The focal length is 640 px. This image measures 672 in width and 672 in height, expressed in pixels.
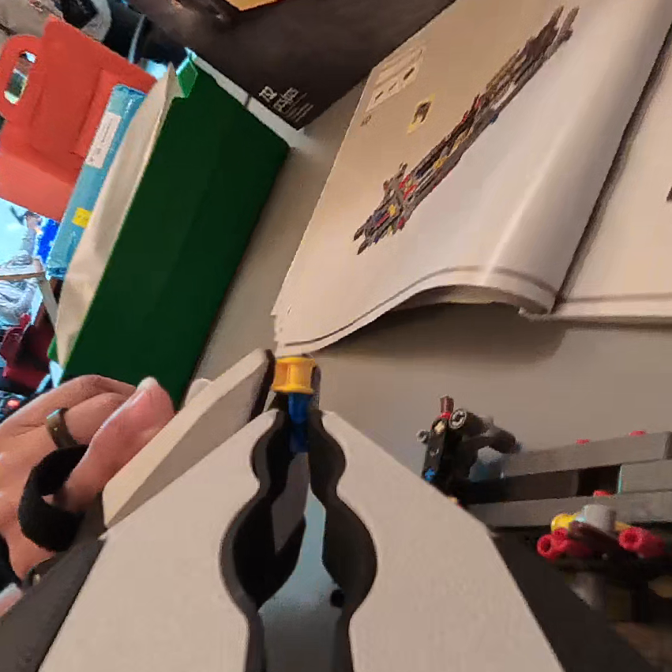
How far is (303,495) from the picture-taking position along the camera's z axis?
0.628 ft

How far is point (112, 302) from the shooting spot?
1.717 feet

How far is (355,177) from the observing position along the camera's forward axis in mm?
438

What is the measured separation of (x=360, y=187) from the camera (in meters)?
0.426

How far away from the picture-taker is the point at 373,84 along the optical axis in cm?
48.5

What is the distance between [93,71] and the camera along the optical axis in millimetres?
1418

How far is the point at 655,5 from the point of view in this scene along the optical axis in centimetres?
23.9
